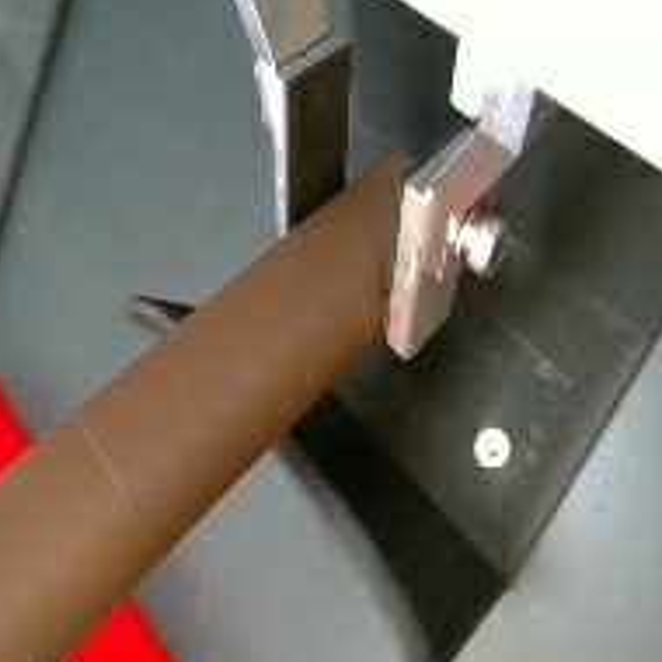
In terms of distance from the camera, does point (545, 193) exceed point (287, 88)?
A: Yes B: No
A
How far back from the lens is point (54, 649)?
A: 4.6cm B: 10.0cm C: 21.8cm
B
Which is closest to the camera between point (607, 573) and point (618, 19)?
A: point (607, 573) B: point (618, 19)
B
